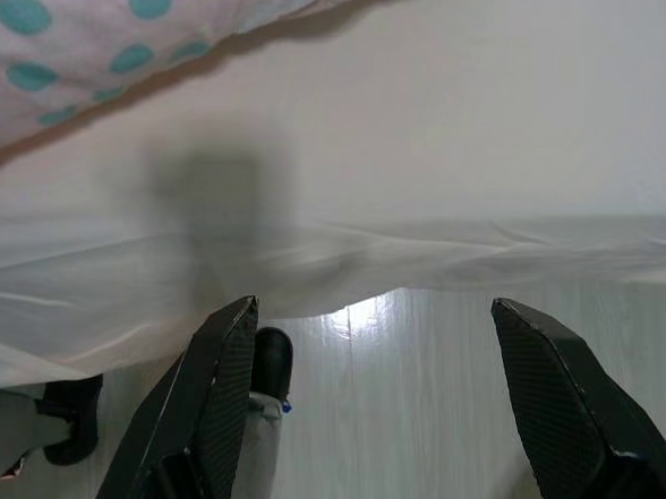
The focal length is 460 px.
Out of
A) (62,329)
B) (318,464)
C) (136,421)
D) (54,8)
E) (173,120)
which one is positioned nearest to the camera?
(136,421)

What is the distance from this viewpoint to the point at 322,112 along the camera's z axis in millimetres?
227

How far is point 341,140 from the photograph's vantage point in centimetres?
23.0

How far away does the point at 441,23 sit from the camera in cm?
24.0

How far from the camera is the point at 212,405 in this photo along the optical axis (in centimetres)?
7.6

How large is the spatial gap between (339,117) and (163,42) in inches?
3.56

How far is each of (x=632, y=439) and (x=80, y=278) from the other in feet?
0.818

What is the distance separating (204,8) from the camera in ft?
0.526

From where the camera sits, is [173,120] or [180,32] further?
[173,120]

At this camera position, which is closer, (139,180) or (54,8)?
(54,8)

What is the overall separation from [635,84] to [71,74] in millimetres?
292

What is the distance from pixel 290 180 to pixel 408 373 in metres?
0.544

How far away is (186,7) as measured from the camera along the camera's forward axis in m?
0.157

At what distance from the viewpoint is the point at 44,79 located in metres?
0.157

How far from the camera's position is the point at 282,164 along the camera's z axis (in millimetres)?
226

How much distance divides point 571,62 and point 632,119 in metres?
0.050

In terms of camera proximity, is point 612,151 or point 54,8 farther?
point 612,151

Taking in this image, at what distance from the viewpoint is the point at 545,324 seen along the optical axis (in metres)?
0.092

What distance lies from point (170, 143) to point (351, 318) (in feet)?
1.691

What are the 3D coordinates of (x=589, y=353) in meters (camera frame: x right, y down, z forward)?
(0.046, 0.019, 0.081)

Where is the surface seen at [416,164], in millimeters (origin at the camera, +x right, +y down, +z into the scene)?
(43, -44, 239)

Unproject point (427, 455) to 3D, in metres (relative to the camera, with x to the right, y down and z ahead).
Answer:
(0.146, 0.319, 0.706)

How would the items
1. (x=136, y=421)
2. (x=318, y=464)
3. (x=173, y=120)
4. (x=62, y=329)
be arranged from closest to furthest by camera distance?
(x=136, y=421), (x=173, y=120), (x=62, y=329), (x=318, y=464)
